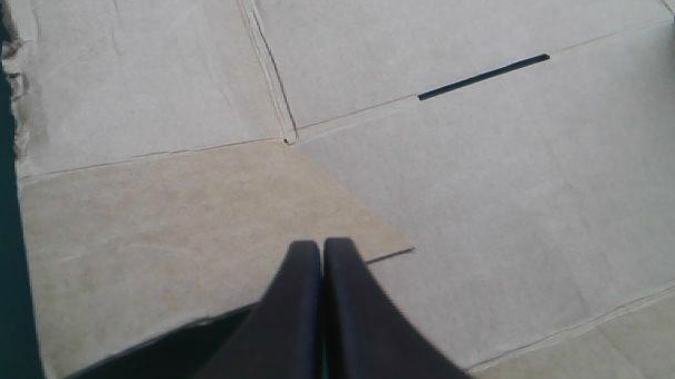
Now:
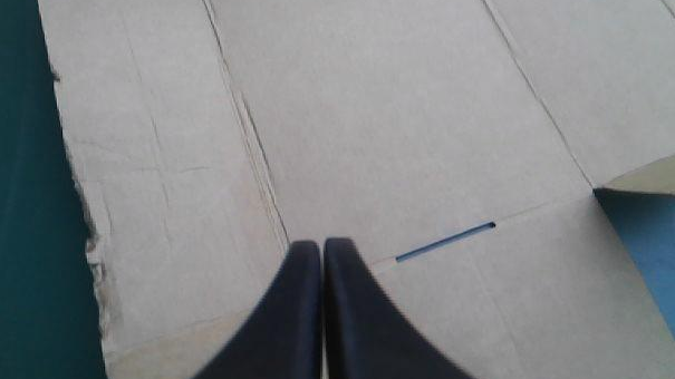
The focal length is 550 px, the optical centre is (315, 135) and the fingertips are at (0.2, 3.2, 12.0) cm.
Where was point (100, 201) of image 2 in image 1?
[26, 3]
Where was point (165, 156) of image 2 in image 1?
out of view
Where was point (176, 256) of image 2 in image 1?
[128, 74]
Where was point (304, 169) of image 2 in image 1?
out of view
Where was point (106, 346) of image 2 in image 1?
[22, 168]
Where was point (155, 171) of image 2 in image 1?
out of view
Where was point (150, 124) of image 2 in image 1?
out of view
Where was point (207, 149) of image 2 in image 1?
out of view
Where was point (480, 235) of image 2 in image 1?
[529, 70]
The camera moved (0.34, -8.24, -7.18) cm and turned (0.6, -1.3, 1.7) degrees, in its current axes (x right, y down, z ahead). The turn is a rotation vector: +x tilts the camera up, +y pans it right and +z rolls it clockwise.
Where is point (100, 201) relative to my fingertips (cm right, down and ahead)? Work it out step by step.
Match in image 1: (26, 3)
Lens distortion: small
With the camera's turn undone = (26, 3) rotated by (-0.6, 1.3, -1.7) degrees = (39, 19)
Parallax in y = 19 − 201 = -182 px
Pixels from centre = 19 − 135 = -116 px
Depth = (focal length × move down − pixels from centre × move ahead) / parallax = (550 × (-8.24) − (-116) × (-7.18)) / (-182) = (-4532 − 832.88) / (-182) = -5364.88 / (-182) = 29.5 cm
Right of the camera = (x − centre x) × depth / focal length = (100 − 315) × 29.5 / 550 = -11.5 cm
Down from the camera = (y − centre y) × depth / focal length = (201 − 135) × 29.5 / 550 = 3.5 cm
Offset = (right, down, depth) − fingertips = (-11.5, 3.5, 29.5) − (0.2, 3.2, 12.0) = (-11.7, 0.3, 17.5) cm
Between the fingers? no
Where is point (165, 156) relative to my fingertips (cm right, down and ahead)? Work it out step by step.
Match in image 1: out of view, so can't triangulate
Depth ≈ 31.6 cm
Right of the camera = (x − centre x) × depth / focal length = (165 − 315) × 31.6 / 550 = -8.6 cm
Down from the camera = (y − centre y) × depth / focal length = (156 − 135) × 31.6 / 550 = 1.2 cm
Offset = (right, down, depth) − fingertips = (-8.6, 1.2, 31.6) − (0.2, 3.2, 12.0) = (-8.8, -2.0, 19.6) cm
Between the fingers? no
